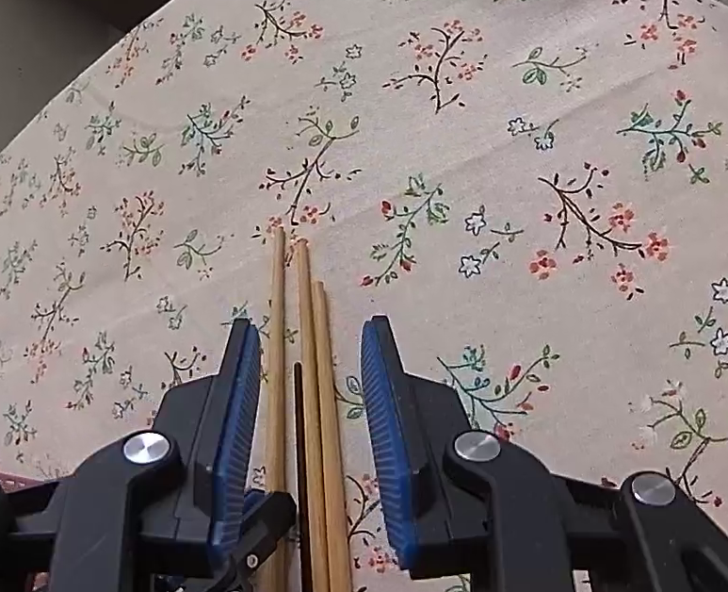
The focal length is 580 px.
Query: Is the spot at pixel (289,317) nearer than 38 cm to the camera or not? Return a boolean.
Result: True
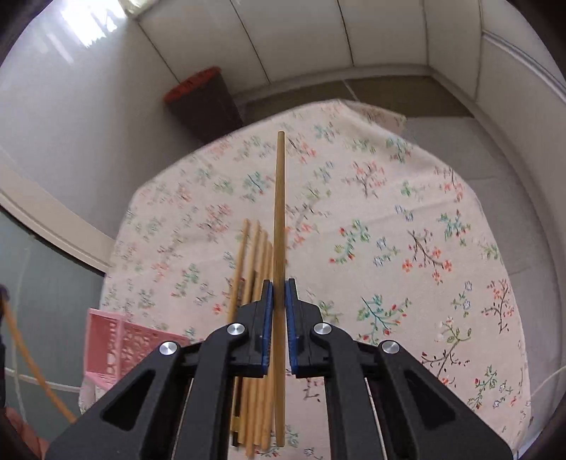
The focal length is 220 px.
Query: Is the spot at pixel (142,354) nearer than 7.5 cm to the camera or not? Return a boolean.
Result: False
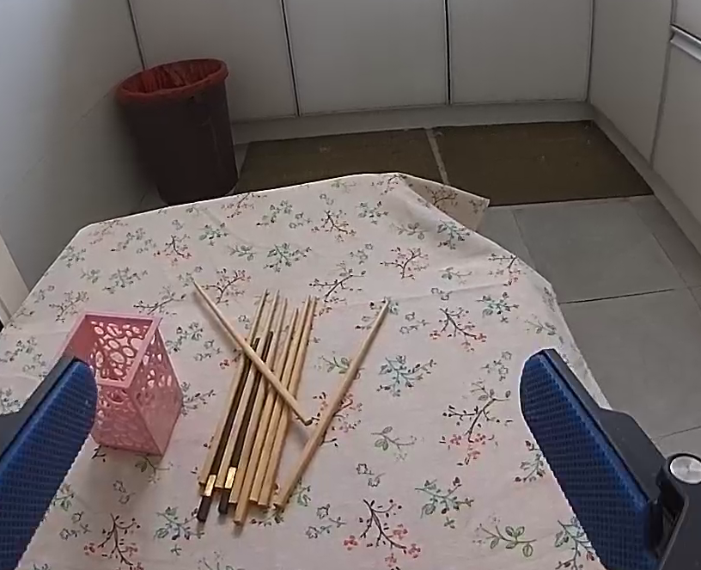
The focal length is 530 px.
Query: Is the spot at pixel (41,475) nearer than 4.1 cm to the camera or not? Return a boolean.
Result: False
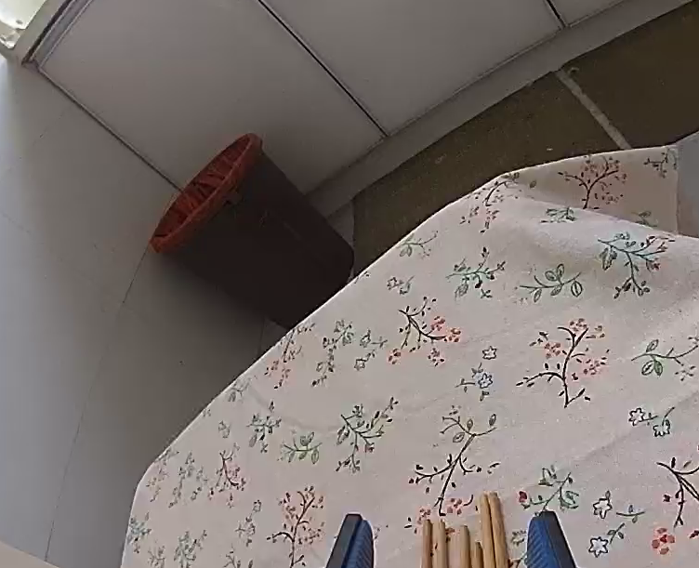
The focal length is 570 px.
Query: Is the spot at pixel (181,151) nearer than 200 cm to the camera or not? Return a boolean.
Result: True
